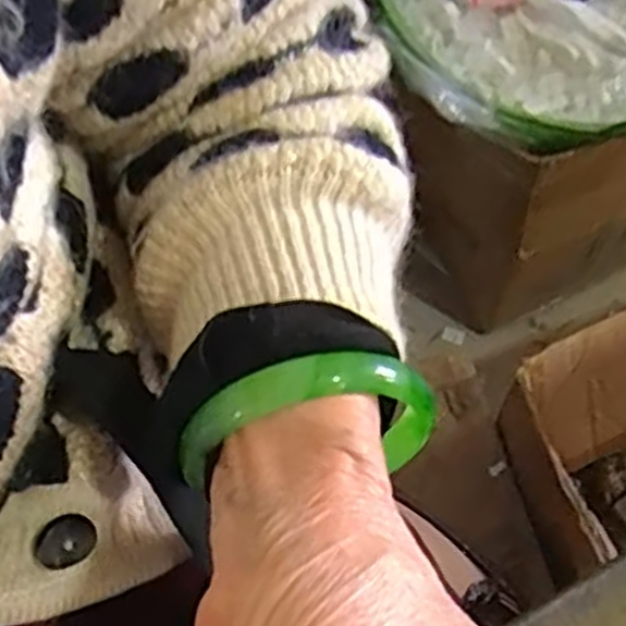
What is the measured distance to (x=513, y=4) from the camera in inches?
36.10

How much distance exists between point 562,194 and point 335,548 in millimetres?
742

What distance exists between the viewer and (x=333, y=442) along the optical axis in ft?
0.70

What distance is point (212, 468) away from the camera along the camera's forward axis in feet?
0.79

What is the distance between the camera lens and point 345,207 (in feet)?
0.91

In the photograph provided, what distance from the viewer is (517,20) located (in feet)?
3.02

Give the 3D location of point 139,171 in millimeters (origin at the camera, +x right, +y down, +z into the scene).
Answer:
(-58, -46, 303)

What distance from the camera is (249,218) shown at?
27.0 cm

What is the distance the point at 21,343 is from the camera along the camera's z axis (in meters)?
0.25

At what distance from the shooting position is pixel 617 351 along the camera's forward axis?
30.12 inches

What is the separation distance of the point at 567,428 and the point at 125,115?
0.58 m

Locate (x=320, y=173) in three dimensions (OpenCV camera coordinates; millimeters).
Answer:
(2, -40, 272)

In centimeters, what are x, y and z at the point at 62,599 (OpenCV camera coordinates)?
(-8.8, 10.1, 29.3)

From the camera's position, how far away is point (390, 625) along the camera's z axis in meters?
0.17
